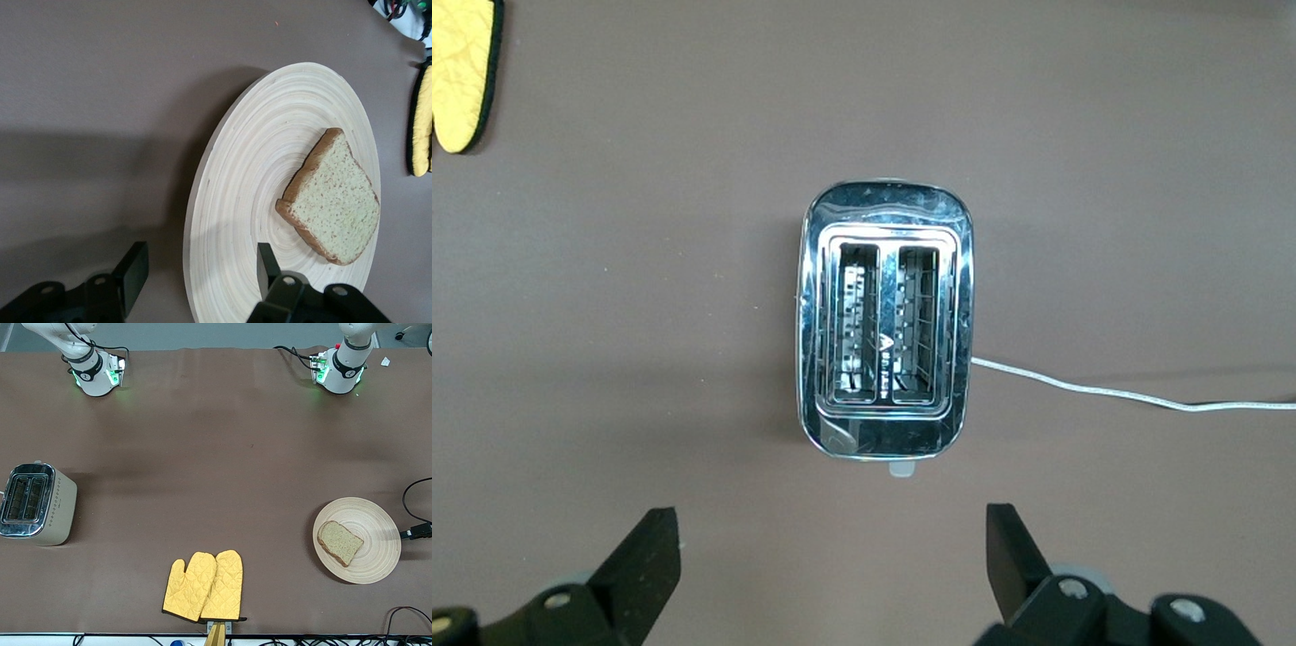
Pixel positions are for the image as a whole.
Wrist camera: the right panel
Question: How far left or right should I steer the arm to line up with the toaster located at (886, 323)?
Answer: 30 millimetres to the right

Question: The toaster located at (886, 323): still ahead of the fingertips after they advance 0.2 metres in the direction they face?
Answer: yes

